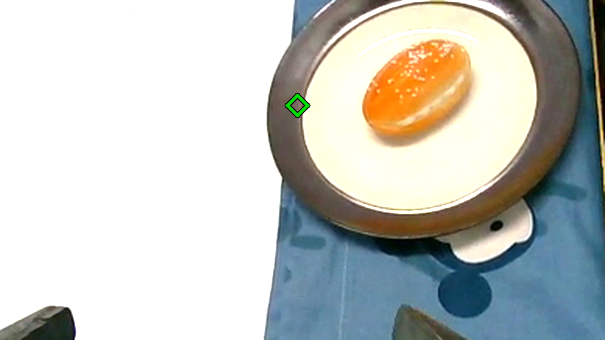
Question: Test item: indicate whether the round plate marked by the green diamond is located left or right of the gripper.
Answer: Aligning the TCP with the round plate marked by the green diamond requires a shift to the right.

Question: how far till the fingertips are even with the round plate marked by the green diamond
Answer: The gripper's remaining advance to be level with the round plate marked by the green diamond is 31.8 centimetres.

